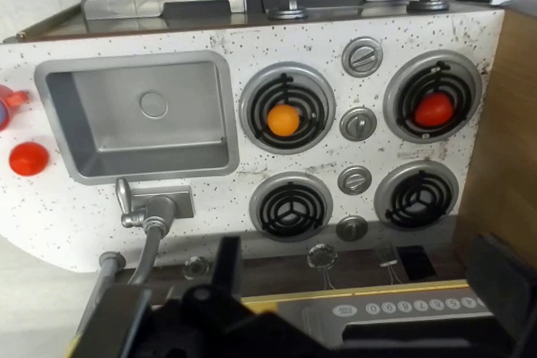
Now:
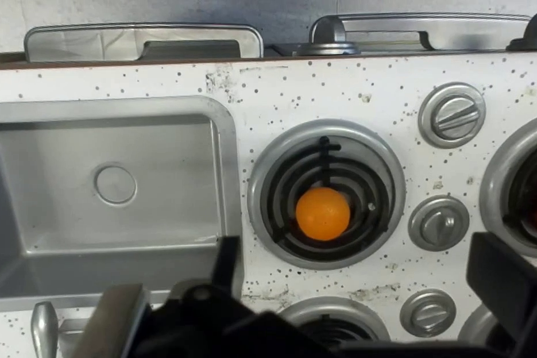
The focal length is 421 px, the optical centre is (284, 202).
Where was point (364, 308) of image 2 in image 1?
[315, 178]
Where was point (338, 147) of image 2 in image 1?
[292, 79]
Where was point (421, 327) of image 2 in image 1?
[349, 188]
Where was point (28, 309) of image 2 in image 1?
[110, 182]
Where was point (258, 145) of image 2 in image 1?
[243, 79]
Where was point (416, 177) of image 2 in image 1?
[342, 96]
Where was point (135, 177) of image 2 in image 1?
[166, 99]
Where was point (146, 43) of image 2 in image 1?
[165, 3]
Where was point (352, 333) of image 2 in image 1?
[308, 192]
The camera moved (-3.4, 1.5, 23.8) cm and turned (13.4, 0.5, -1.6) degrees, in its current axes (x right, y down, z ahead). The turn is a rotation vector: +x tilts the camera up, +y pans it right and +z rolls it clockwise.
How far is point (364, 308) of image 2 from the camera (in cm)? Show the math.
Match in image 1: (315, 178)
Lens distortion: small
Without the rotation = (315, 178) rotated by (-13.4, -0.5, 1.6) degrees = (311, 278)
Parallax in x = 311 - 364 = -53 px
Pixels from centre = 311 - 284 = 27 px
Depth = (focal length · move right - pixels from centre · move ahead) / parallax = (421 · (-3.4) - 27 · 23.8) / (-53) = (-1431.4 - 642.6) / (-53) = -2074 / (-53) = 39.1 cm
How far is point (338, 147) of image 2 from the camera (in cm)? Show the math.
Match in image 1: (292, 79)
Lens distortion: small
Without the rotation = (292, 79) rotated by (-13.4, -0.5, 1.6) degrees = (290, 181)
Parallax in x = 290 - 338 = -48 px
Pixels from centre = 290 - 284 = 6 px
Depth = (focal length · move right - pixels from centre · move ahead) / parallax = (421 · (-3.4) - 6 · 23.8) / (-48) = (-1431.4 - 142.8) / (-48) = -1574.2 / (-48) = 32.8 cm
